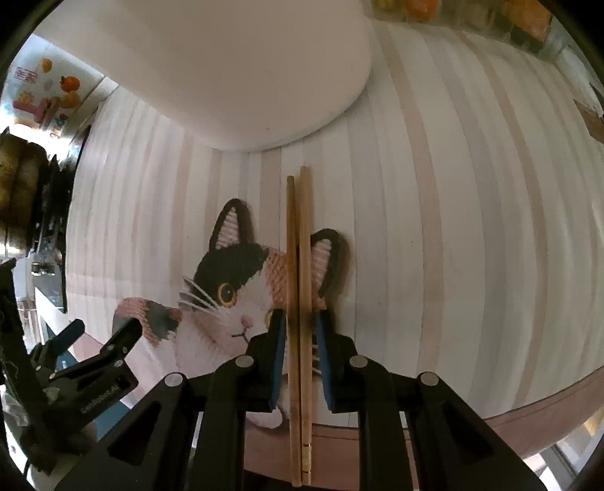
Measure how much further back the point at x=236, y=218 is relative to the striped placemat at pixel x=433, y=226.
Answer: 2.9 centimeters
What's the camera depth reading for the point at x=123, y=253?
Answer: 14.3 centimeters
Of the point at x=339, y=430 and the point at x=422, y=385, is the latter farther from the camera? Answer yes or no.
Answer: No
is the camera less than 30 centimeters away from the point at x=204, y=303
Answer yes or no.
Answer: Yes
Which is the more faraway one, the point at x=405, y=118 or the point at x=364, y=374?
Answer: The point at x=405, y=118
How much distance lies between the point at x=236, y=218 and the striped placemat at pixel x=433, y=226, point to point?
Answer: 9.3 centimeters
